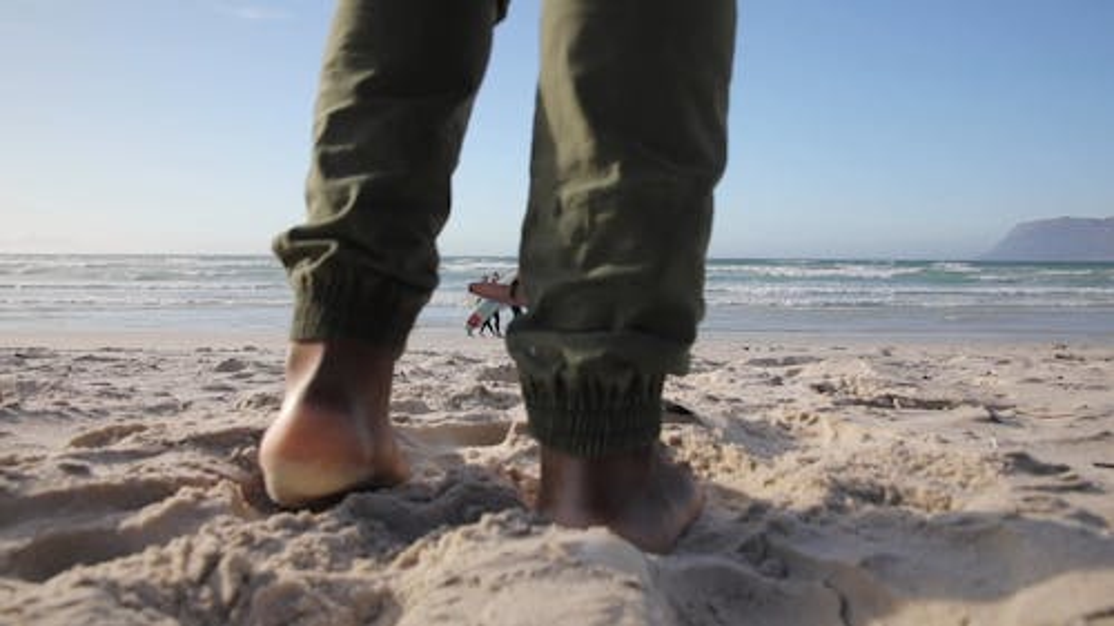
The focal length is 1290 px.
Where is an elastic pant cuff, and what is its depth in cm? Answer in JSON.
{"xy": [593, 413], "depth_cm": 86.3}
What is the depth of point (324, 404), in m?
0.905
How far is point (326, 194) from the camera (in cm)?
92.8
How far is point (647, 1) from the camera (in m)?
0.828
